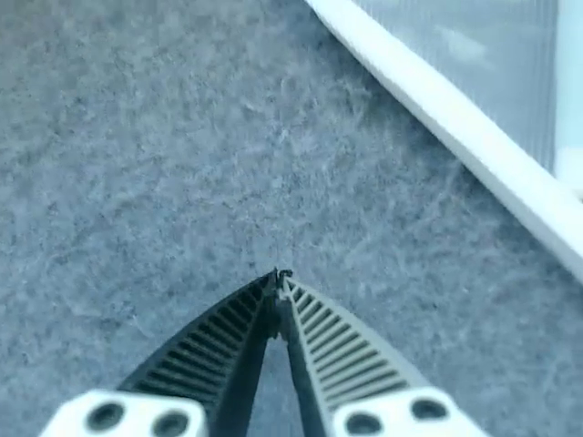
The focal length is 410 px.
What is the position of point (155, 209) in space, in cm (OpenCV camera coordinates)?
(-5.4, -0.3, 16.3)

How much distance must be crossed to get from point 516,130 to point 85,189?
6.50 inches

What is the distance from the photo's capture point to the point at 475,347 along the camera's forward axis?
12.5 cm

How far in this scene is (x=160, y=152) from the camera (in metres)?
0.166

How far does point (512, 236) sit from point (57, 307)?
0.172 metres

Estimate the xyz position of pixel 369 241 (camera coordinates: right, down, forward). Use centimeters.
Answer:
(2.6, 0.8, 13.8)

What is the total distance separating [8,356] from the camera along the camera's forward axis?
0.566ft

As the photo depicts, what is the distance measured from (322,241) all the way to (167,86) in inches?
3.64

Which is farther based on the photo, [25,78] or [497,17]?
[25,78]

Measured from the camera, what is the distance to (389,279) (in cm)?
13.4

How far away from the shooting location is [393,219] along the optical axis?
13.7 centimetres

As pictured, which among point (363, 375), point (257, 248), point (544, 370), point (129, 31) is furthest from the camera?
point (129, 31)

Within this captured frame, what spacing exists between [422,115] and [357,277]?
57 mm

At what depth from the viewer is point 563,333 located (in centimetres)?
11.8

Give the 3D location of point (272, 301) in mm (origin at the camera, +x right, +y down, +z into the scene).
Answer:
(-6, 26, 126)

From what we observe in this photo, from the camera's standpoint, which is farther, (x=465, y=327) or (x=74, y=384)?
(x=74, y=384)

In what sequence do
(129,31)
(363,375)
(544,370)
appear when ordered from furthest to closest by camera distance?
1. (129,31)
2. (544,370)
3. (363,375)

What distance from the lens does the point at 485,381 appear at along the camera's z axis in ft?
0.402

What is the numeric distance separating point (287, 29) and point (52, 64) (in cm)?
11.7

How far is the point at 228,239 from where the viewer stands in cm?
15.2

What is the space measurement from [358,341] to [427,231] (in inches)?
2.07

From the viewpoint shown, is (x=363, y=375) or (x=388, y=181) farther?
(x=388, y=181)

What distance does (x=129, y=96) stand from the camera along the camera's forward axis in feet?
0.576
